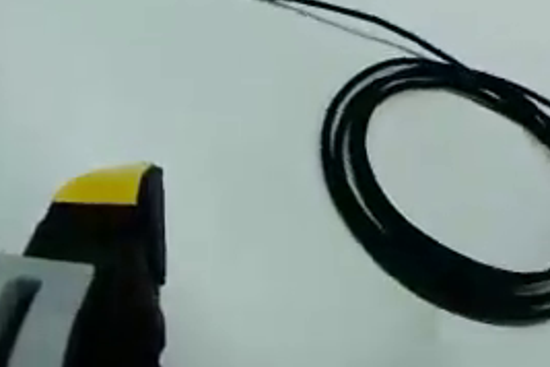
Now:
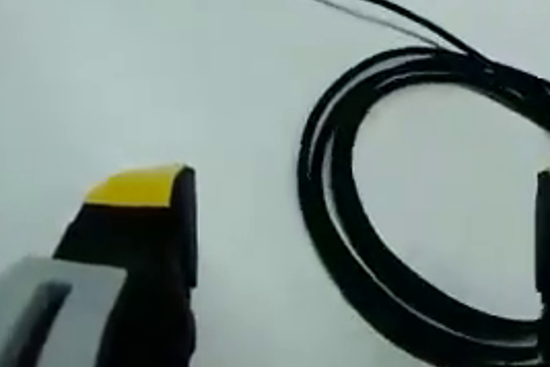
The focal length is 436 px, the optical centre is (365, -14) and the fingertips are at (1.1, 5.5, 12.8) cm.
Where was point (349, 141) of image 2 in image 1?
[361, 134]
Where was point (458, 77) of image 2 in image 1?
[444, 82]
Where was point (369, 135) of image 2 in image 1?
[377, 130]
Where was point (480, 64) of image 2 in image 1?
[462, 72]
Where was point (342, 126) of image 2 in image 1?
[355, 122]
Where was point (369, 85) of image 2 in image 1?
[373, 89]
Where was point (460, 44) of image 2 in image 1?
[441, 54]
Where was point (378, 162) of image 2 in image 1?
[389, 153]
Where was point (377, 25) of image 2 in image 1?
[367, 39]
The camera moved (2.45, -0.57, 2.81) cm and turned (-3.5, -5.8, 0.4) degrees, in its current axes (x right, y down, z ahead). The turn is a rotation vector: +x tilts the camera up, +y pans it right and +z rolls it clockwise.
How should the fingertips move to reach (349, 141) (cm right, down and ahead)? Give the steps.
Match in image 1: (361, 134)
Lens distortion: small
Without the rotation = (361, 134) rotated by (3.5, 5.8, -0.4) degrees = (406, 105)
Parallax in x = 406 - 349 = 57 px
Pixels from centre = 406 - 365 = 41 px
Depth = (focal length * move right - pixels from centre * move ahead) / parallax = (436 * 2.45 - 41 * 2.81) / 57 = (1068.2 - 115.21) / 57 = 952.99 / 57 = 16.7 cm
Right of the camera: about -0.7 cm
Down from the camera: about 6.2 cm
Offset = (right, down, depth) - fingertips = (-0.7, 6.2, 16.7) - (1.1, 5.5, 12.8) = (-1.8, 0.7, 3.9) cm
Between the fingers? no
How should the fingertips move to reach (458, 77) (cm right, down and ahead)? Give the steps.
Match in image 1: (444, 82)
Lens distortion: small
Without the rotation = (444, 82) rotated by (3.5, 5.8, -0.4) degrees = (490, 56)
Parallax in x = 490 - 458 = 32 px
Pixels from centre = 490 - 365 = 125 px
Depth = (focal length * move right - pixels from centre * move ahead) / parallax = (436 * 2.45 - 125 * 2.81) / 32 = (1068.2 - 351.25) / 32 = 716.95 / 32 = 22.4 cm
Right of the camera = (x - centre x) * depth / focal length = (458 - 365) * 22.4 / 436 = 4.8 cm
Down from the camera = (y - centre y) * depth / focal length = (77 - (-14)) * 22.4 / 436 = 4.7 cm
Offset = (right, down, depth) - fingertips = (4.8, 4.7, 22.4) - (1.1, 5.5, 12.8) = (3.7, -0.8, 9.6) cm
Between the fingers? no
